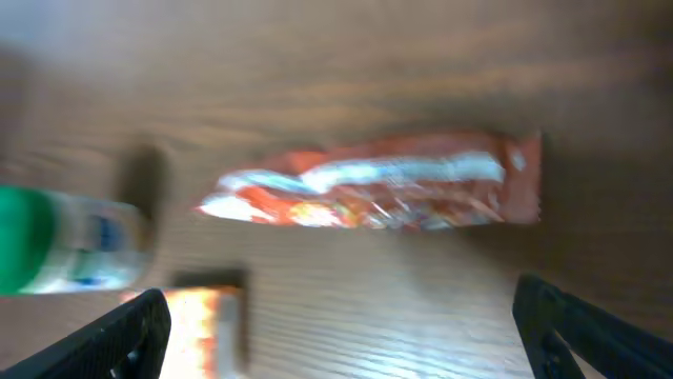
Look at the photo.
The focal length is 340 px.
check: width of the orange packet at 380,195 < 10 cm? yes
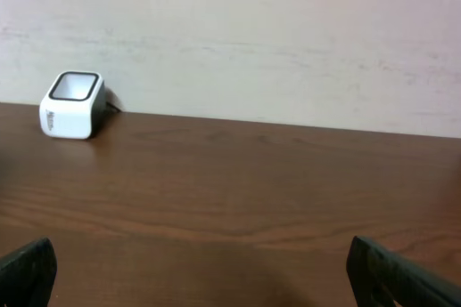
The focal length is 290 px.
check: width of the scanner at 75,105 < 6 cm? no
